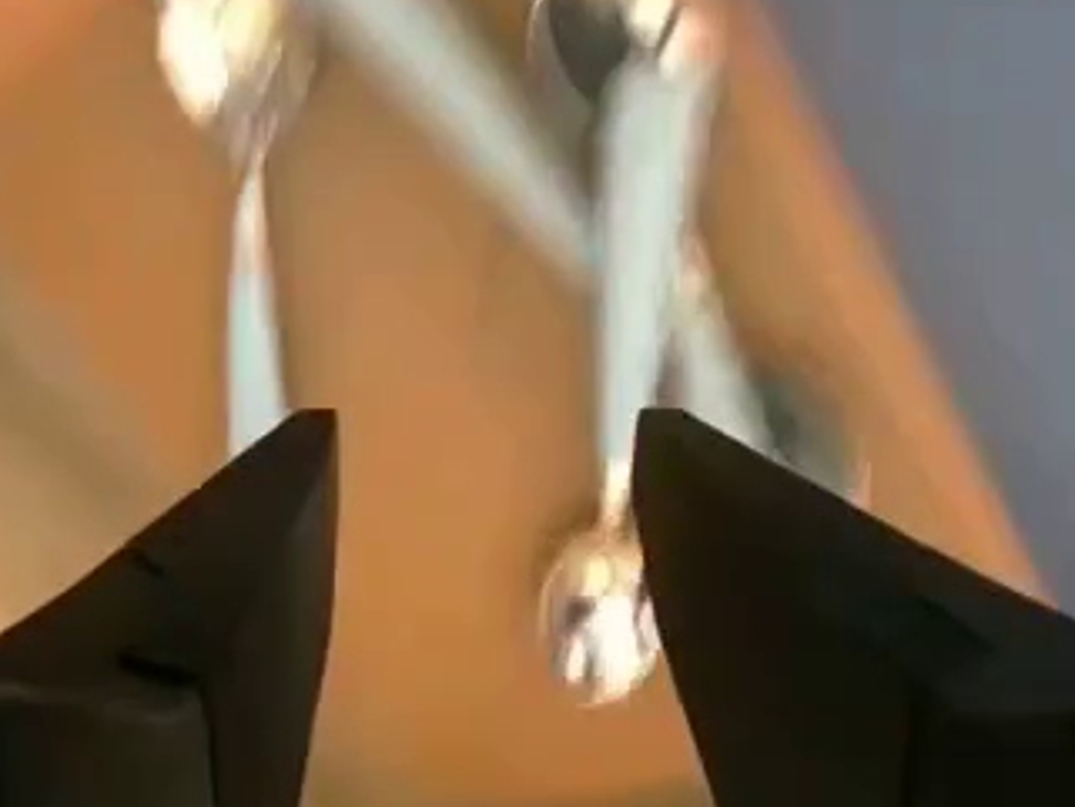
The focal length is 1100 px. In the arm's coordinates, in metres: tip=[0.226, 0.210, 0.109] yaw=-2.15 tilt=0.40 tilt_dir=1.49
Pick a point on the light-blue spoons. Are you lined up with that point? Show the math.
Light-blue spoons: pixel (634, 189)
Where the gripper would land: (664, 133)
Offset right in the image ≈ -0.004 m
Offset up in the image ≈ -0.011 m
Image right, in the arm's axes = (cos(yaw), sin(yaw)) = (cos(-2.15), sin(-2.15)) = (-0.547, -0.837)
Image up, in the arm's axes = (-sin(yaw), cos(yaw)) = (0.837, -0.547)
Move = offset right × image right + offset up × image up = -0.004 × (-0.547, -0.837) + (-0.011) × (0.837, -0.547) = (-0.007, 0.009) m
New position = tip + move = (0.226, 0.210) + (-0.007, 0.009) = (0.219, 0.219) m
Length of the move = √((-0.007)² + 0.009²) = 0.011 m
Lined up (within 0.02 m)? 0.011 < 0.02, so yes
